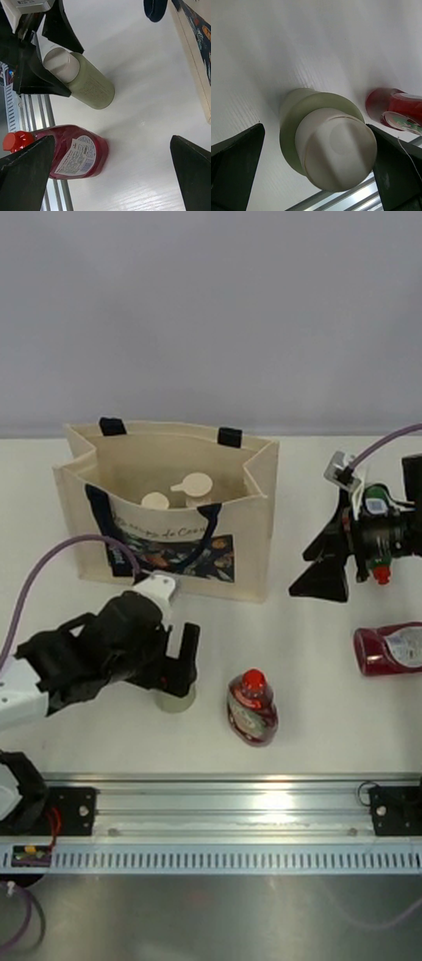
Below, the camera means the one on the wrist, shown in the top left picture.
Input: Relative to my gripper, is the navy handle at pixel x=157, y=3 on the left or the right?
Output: right
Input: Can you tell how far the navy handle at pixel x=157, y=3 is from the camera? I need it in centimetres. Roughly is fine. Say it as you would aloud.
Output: twenty-one centimetres
